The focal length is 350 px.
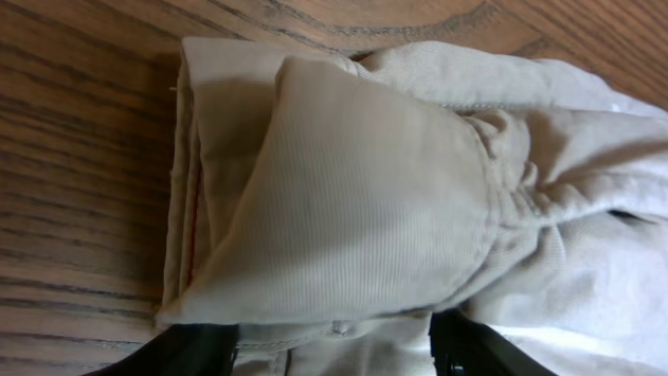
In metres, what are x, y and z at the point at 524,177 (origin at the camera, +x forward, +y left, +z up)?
(0.112, -0.062, 0.003)

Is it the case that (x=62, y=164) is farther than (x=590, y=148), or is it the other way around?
(x=590, y=148)

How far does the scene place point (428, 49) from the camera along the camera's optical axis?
0.372ft

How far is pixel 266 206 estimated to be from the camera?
6.4cm

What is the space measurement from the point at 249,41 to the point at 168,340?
0.259 feet

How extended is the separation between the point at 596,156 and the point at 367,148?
10.1 centimetres

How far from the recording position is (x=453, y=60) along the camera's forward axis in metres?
0.116

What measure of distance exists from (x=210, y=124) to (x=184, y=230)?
0.103 feet

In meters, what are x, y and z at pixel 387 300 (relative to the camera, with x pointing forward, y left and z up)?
(0.074, -0.012, -0.024)

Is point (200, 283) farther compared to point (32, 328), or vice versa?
point (32, 328)

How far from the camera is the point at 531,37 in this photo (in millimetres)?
133

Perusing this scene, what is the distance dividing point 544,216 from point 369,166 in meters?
0.070

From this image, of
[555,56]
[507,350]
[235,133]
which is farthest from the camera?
[555,56]

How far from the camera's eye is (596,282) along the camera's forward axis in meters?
0.113

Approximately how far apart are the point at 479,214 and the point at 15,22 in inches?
4.79

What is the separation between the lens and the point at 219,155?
85 mm

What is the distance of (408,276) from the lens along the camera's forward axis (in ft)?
0.243

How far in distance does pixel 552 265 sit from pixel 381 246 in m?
0.069

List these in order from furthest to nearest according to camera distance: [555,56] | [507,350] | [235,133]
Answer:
[555,56] → [235,133] → [507,350]

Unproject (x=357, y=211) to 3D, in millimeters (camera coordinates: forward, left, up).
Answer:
(67, -5, -5)

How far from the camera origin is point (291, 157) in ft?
0.214

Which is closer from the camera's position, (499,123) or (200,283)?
(200,283)

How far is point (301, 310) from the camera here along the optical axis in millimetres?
68
